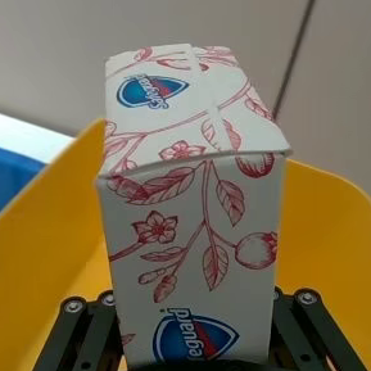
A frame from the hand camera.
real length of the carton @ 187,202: 8.4 cm
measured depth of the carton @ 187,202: 9.9 cm
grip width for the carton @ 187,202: 3.6 cm
